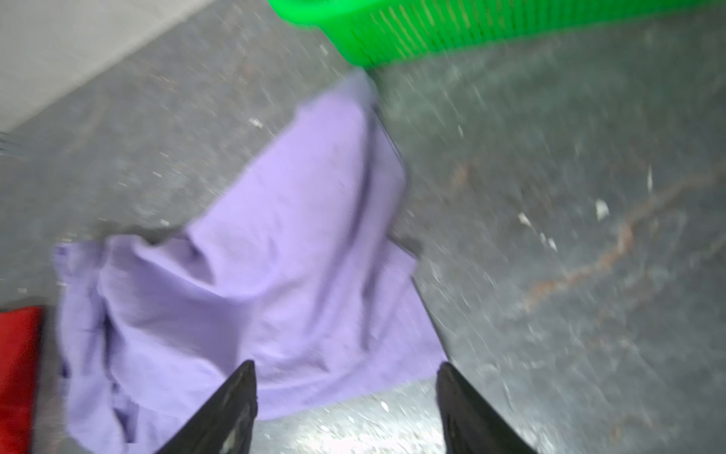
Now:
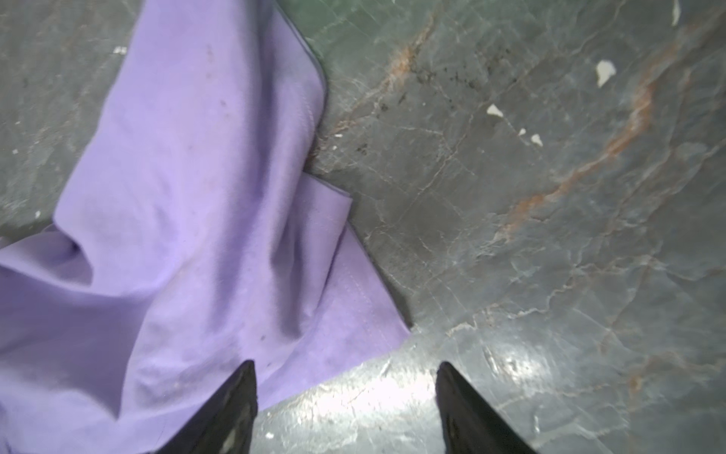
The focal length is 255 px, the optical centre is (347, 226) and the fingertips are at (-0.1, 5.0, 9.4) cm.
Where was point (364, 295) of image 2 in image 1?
[417, 330]
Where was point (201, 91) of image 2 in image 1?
[324, 172]
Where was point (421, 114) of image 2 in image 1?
[473, 212]
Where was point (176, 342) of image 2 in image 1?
[281, 338]
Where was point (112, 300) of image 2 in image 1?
[218, 298]
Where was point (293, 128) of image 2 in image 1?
[383, 206]
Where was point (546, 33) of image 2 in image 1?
[564, 177]
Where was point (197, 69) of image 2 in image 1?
[325, 157]
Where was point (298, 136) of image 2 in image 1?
[386, 211]
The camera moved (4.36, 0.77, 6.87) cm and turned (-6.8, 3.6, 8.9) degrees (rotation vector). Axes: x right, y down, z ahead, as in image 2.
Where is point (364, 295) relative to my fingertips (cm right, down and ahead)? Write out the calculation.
Match in image 1: (417, 330)
Lens distortion: small
Without the rotation = (417, 330) rotated by (6.8, -3.6, -8.9) degrees = (410, 285)
Shift in x = 410 − 364 = 46 px
Pixels from centre = 410 − 347 = 63 px
Depth = (focal length × move right − pixels from centre × move ahead) ÷ shift = (255 × 4.36 − 63 × 6.87) ÷ 46 = (1111.8 − 432.81) ÷ 46 = 678.99 ÷ 46 = 14.8 cm
Right of the camera ≈ 1.0 cm
Down from the camera ≈ 3.7 cm
Offset = (right, down, depth) − fingertips = (1.0, 3.7, 14.8) − (-0.1, 5.0, 9.4) = (1.1, -1.3, 5.4) cm
Between the fingers? no
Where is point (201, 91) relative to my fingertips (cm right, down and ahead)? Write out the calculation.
Match in image 1: (324, 172)
Lens distortion: small
Without the rotation = (324, 172) rotated by (6.8, -3.6, -8.9) degrees = (296, 145)
Shift in x = 296 − 201 = 95 px
Pixels from centre = 296 − 347 = -51 px
Depth = (focal length × move right − pixels from centre × move ahead) ÷ shift = (255 × 4.36 − (-51) × 6.87) ÷ 95 = (1111.8 − (-350.37)) ÷ 95 = 1462.17 ÷ 95 = 15.4 cm
Right of the camera ≈ -8.8 cm
Down from the camera ≈ -7.7 cm
Offset = (right, down, depth) − fingertips = (-8.8, -7.7, 15.4) − (-0.1, 5.0, 9.4) = (-8.7, -12.7, 6.0) cm
Between the fingers? no
